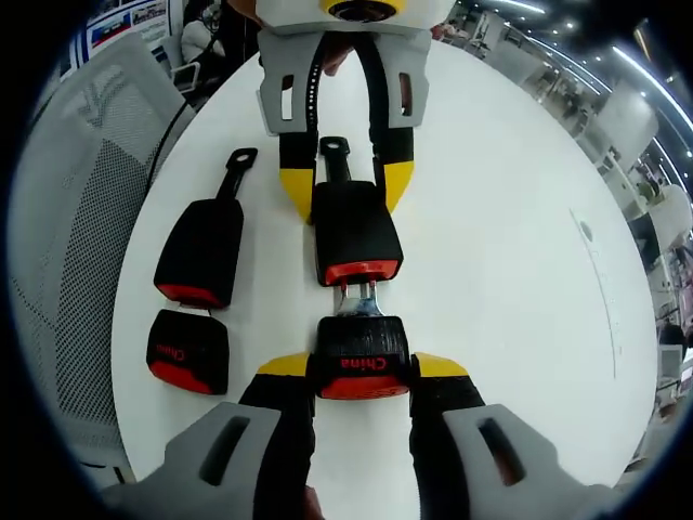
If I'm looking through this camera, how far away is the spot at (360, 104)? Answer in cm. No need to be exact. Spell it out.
twenty-six centimetres
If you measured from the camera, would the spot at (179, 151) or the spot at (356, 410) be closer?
the spot at (356, 410)
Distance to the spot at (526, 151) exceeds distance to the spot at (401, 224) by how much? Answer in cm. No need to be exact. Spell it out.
ten centimetres
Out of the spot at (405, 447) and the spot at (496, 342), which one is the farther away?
the spot at (496, 342)
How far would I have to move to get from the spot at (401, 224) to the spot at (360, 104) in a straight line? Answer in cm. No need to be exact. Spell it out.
twenty centimetres
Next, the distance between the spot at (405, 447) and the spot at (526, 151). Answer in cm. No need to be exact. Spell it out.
forty-five centimetres
